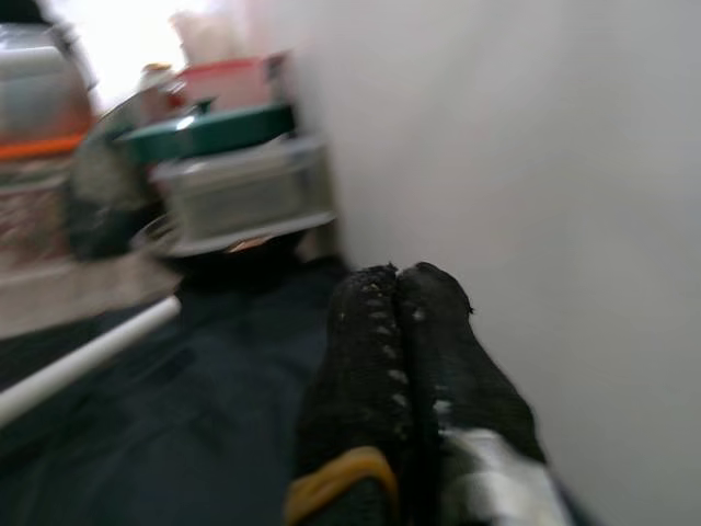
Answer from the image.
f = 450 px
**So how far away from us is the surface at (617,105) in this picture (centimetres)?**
24.0 cm or so.

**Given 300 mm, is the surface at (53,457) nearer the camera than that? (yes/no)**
no

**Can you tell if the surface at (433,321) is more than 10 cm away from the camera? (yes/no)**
no

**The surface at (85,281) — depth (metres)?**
About 1.060 m from the camera.

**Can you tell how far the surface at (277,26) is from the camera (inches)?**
36.2 in.

